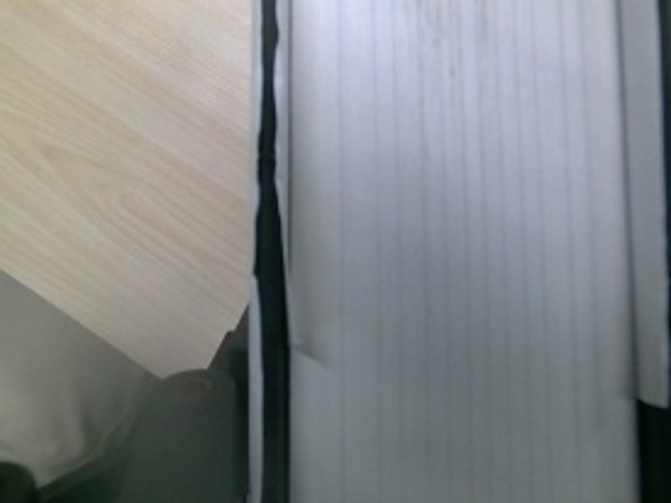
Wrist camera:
**Question:** Tell me whether the point at [237, 155] is closer to the camera than the point at [650, 496].
**Answer:** No.

**Question:** Could you estimate how far the point at [47, 181] is from the camera?
**Answer:** About 30.4 cm.

**Question:** Depth to the point at [555, 91], please.
**Answer:** About 6.1 cm.

